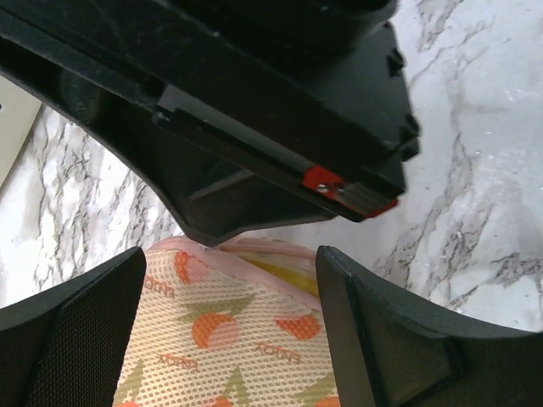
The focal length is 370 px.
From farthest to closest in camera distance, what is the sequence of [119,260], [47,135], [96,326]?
[47,135] > [119,260] > [96,326]

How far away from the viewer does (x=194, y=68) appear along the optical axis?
0.157 ft

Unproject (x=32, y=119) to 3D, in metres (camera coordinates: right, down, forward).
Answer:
(-0.183, -0.064, 0.269)

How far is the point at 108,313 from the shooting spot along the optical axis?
4.09 inches

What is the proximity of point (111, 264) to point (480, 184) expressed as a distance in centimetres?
18.7

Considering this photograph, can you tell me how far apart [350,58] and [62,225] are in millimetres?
273

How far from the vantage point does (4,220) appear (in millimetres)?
285

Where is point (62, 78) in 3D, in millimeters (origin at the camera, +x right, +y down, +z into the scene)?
(-40, -24, 68)

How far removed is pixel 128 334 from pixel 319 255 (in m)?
0.077

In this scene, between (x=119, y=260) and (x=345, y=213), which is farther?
(x=119, y=260)

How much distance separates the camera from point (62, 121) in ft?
0.893

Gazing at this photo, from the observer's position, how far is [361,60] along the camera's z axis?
65 millimetres

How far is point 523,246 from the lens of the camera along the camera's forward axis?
7.73 inches

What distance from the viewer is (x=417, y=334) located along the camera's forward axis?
65 millimetres

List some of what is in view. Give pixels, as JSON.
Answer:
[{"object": "mustard-yellow soft bra", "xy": [282, 270]}]

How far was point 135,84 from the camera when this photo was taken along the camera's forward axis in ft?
0.193

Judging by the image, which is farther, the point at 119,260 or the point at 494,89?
the point at 494,89
